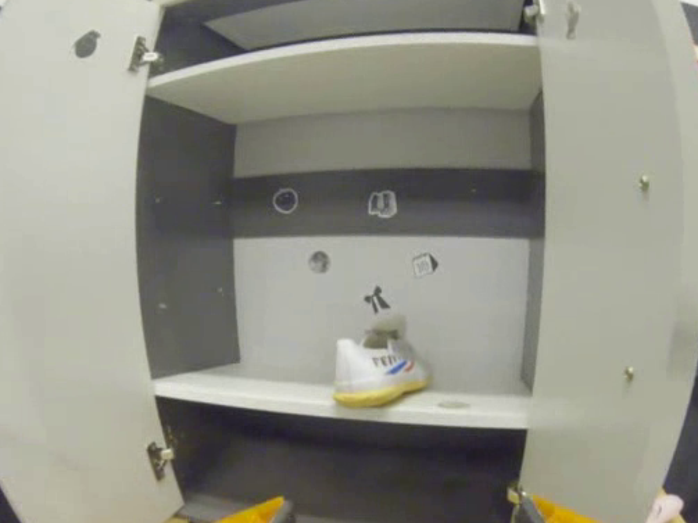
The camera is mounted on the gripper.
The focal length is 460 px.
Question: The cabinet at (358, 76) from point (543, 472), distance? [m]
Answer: 0.535

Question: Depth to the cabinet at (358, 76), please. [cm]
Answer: 52.1

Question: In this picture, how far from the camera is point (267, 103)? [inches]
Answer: 24.5

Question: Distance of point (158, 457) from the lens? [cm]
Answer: 48.2

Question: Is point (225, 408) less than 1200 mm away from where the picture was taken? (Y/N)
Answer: Y.

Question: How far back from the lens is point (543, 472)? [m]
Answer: 0.306

